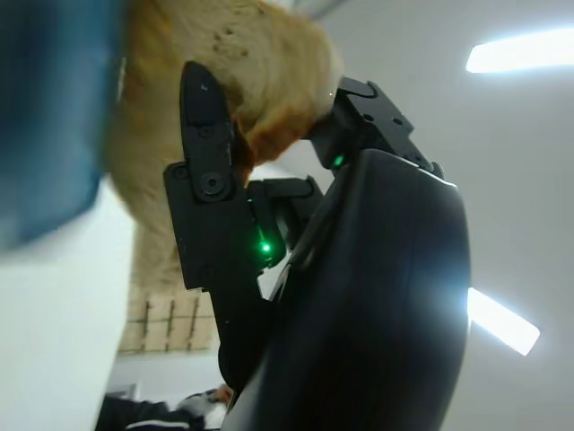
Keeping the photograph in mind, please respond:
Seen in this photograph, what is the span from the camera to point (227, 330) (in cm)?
7.1

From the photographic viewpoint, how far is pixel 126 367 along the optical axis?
3.039 meters

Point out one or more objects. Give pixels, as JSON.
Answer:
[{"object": "bread", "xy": [269, 63]}]

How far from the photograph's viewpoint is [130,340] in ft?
10.319

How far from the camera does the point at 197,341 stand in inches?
130.36

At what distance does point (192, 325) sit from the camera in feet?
10.679

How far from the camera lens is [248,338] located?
7.1 cm

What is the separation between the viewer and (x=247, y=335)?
7.1 centimetres

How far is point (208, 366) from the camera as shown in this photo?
328.1cm
